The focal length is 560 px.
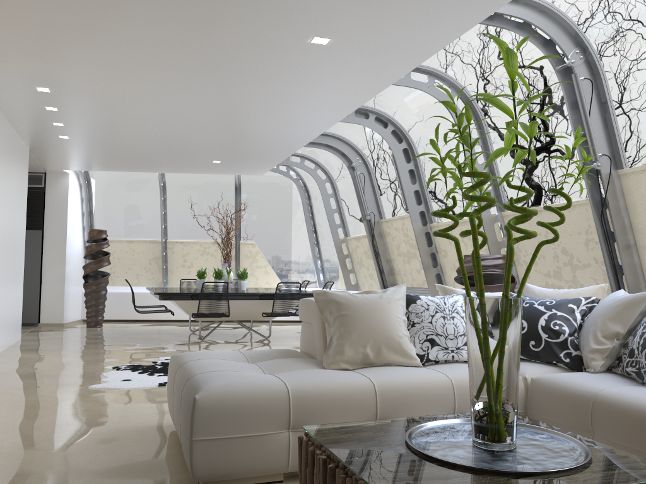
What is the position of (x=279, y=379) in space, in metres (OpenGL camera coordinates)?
(-0.22, -0.70, -2.86)

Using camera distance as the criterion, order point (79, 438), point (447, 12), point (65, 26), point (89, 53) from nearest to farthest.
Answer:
point (79, 438), point (447, 12), point (65, 26), point (89, 53)

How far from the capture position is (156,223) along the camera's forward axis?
39.0ft

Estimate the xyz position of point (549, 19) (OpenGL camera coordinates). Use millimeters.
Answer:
(1848, 1823, -4572)

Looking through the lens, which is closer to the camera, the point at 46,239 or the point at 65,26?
the point at 65,26

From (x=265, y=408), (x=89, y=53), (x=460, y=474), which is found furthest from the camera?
(x=89, y=53)

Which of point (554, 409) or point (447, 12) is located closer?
point (554, 409)

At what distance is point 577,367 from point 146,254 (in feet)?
33.3

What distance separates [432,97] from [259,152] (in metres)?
3.06

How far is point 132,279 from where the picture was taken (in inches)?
474

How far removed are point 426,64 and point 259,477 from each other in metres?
4.62

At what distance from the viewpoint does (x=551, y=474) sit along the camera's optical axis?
167 cm

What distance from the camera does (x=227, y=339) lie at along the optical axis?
8713 mm

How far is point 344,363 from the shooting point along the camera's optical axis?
127 inches

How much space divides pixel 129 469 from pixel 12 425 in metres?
1.31

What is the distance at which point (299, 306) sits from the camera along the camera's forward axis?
4078 mm

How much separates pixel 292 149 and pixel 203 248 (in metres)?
4.47

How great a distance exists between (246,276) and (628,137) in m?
6.06

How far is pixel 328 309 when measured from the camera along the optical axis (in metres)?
3.46

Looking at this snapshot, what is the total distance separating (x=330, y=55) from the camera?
4.82 m

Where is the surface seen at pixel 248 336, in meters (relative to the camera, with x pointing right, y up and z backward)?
(-1.22, -1.54, -9.10)

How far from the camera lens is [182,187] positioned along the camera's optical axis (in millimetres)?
11735

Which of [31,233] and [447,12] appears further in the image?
[31,233]
